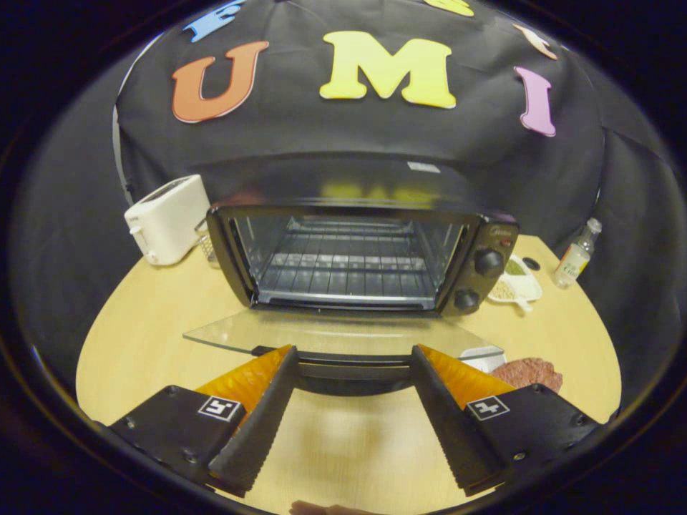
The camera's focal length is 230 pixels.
Prompt: Does pixel x=222, y=205 or the black toaster oven at pixel x=361, y=257 sit farther from the camera?
Response: the black toaster oven at pixel x=361, y=257

Prompt: Does pixel x=201, y=254 or the white toaster at pixel x=167, y=218 sit farther from the camera?
Response: pixel x=201, y=254

Prompt: Does pixel x=361, y=192 or pixel x=421, y=272 sit farther from the camera?
Response: pixel x=421, y=272

Prompt: Does pixel x=468, y=103 or pixel x=429, y=361 sit farther from the camera?
Response: pixel x=468, y=103

Prompt: What distance separates the white toaster at pixel x=167, y=218 from the black toaster oven at pixel x=361, y=257? I need it in inches. No need to be exact.
Response: 17 inches

Prompt: How far does the camera sit from pixel x=321, y=197? I need it in inches. No need to be exact.
Response: 8 inches

